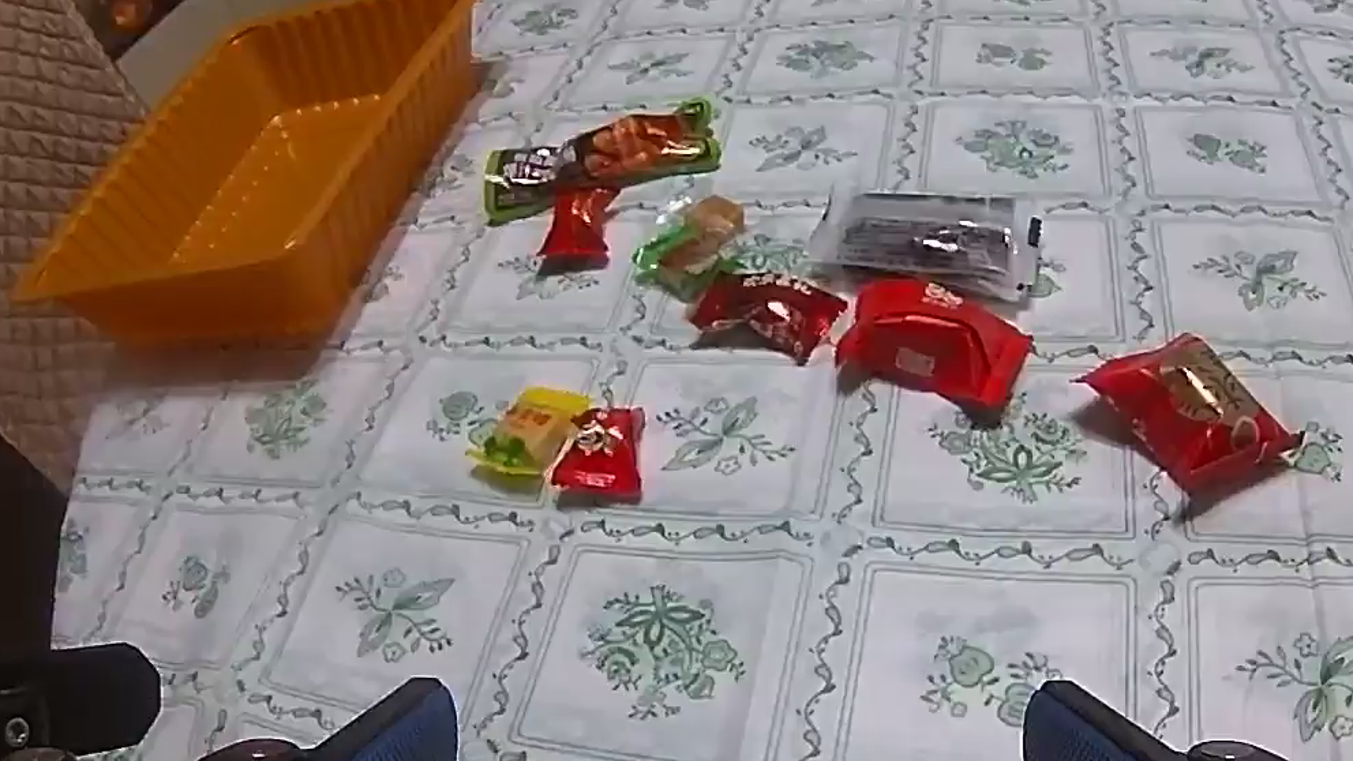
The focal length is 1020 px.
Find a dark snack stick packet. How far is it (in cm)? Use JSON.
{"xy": [671, 143], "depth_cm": 46.7}
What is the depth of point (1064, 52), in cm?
49.1
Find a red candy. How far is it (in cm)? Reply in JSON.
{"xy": [914, 334], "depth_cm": 35.0}
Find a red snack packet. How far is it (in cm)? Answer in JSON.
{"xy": [1179, 396], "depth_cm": 30.5}
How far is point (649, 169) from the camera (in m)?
0.470
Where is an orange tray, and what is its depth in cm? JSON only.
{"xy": [247, 210], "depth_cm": 54.8}
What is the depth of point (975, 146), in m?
0.448
